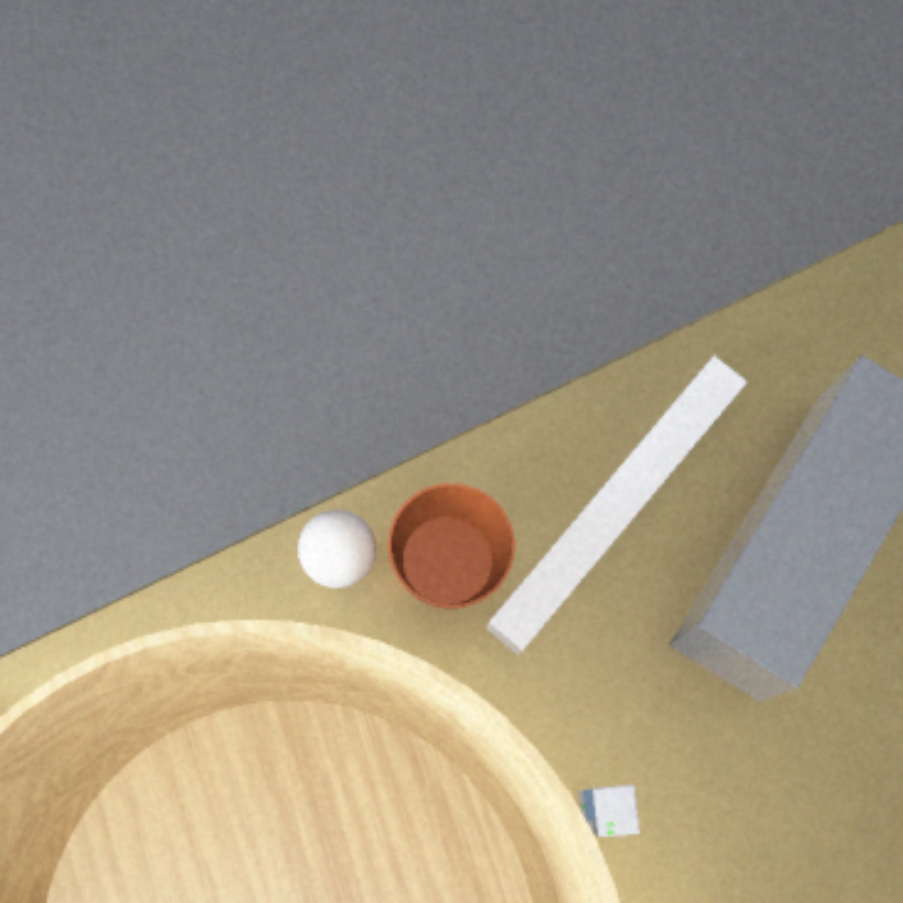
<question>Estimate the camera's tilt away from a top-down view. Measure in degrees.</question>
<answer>roughly 15°</answer>
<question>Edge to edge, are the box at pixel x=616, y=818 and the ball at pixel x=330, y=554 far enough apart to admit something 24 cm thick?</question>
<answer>no</answer>
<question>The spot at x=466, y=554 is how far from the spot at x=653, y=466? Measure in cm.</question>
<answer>roughly 11 cm</answer>
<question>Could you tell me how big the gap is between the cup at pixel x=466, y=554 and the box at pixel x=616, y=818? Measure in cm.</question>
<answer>roughly 10 cm</answer>
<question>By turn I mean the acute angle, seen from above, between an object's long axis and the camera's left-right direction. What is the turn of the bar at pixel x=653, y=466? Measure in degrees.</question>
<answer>roughly 50°</answer>
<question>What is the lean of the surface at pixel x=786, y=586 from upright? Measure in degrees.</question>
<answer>roughly 90°</answer>
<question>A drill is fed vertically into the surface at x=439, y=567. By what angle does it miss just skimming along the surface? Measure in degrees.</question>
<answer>roughly 90°</answer>
